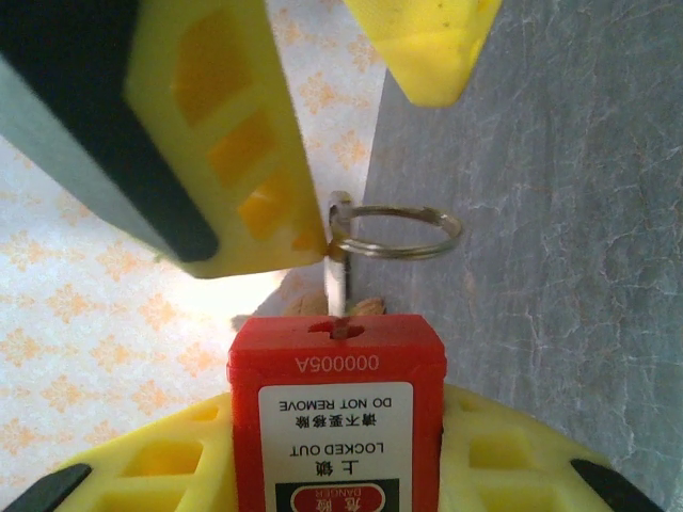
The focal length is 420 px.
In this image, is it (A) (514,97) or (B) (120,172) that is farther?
(A) (514,97)

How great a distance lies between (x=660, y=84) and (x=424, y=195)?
0.248 meters

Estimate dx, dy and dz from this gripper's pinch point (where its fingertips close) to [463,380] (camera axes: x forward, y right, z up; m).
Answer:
(0.228, 0.097, -0.060)

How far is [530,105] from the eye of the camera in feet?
0.936

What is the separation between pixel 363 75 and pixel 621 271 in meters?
0.509

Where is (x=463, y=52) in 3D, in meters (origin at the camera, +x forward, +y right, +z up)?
(0.099, 0.030, 0.048)

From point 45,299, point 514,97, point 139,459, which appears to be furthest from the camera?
point 45,299

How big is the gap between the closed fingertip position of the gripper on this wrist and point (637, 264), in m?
0.176

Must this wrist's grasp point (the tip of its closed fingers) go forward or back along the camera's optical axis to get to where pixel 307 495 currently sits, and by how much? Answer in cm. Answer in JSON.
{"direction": "back", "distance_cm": 2.0}

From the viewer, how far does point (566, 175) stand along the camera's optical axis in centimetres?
24.5

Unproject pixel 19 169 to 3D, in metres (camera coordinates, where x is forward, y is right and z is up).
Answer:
(0.554, -0.422, 0.117)

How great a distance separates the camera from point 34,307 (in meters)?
0.593

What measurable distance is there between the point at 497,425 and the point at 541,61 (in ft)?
0.935

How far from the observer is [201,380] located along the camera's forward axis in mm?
664

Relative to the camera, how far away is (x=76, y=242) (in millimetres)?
588

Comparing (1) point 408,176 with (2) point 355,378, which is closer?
(2) point 355,378

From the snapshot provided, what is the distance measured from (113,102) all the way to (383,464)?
6.7 centimetres

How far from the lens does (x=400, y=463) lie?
6.2 cm

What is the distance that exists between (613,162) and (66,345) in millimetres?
694

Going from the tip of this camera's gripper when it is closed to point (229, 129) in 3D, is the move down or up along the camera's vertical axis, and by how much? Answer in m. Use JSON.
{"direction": "up", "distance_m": 0.049}

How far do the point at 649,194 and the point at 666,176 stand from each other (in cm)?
1.0

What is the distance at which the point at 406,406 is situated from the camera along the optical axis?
0.072 metres

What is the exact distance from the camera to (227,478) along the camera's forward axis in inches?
2.32

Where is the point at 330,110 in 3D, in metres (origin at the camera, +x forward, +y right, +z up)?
(0.620, -0.009, 0.217)

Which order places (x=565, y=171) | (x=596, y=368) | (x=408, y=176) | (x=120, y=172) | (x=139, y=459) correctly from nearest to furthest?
(x=120, y=172) → (x=139, y=459) → (x=596, y=368) → (x=565, y=171) → (x=408, y=176)

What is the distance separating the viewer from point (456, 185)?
0.371 m

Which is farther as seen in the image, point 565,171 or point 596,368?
point 565,171
